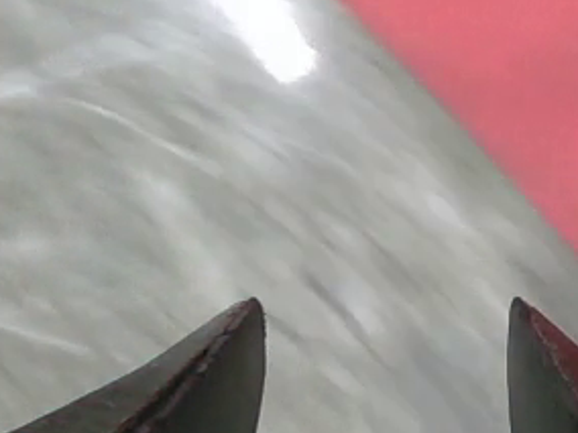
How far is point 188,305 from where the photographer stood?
265 mm

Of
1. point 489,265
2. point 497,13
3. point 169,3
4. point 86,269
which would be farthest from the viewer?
point 86,269

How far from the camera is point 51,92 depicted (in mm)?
267

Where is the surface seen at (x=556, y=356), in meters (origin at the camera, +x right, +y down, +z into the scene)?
(0.037, 0.020, 0.108)

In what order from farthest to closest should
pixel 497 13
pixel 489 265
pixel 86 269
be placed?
1. pixel 86 269
2. pixel 489 265
3. pixel 497 13

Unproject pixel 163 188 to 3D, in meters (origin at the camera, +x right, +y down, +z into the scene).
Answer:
(-0.038, -0.009, 0.260)

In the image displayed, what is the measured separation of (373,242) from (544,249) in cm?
5.0

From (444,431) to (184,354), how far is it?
14.6cm

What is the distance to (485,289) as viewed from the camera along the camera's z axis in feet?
0.749

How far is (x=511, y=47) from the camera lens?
204 mm

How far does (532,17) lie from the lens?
0.201 metres

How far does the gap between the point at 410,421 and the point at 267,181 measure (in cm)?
8.6

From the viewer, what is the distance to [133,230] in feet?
0.875

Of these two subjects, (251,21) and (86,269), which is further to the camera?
(86,269)

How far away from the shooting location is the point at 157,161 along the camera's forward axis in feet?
0.848

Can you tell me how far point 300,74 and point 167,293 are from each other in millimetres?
84

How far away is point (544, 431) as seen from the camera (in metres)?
0.099

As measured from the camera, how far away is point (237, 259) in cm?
25.5

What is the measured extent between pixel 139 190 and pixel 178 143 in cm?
2.1

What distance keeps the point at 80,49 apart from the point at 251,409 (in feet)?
0.525

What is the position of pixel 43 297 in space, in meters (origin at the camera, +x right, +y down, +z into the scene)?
(-0.081, 0.028, 0.284)

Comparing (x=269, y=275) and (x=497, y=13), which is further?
(x=269, y=275)
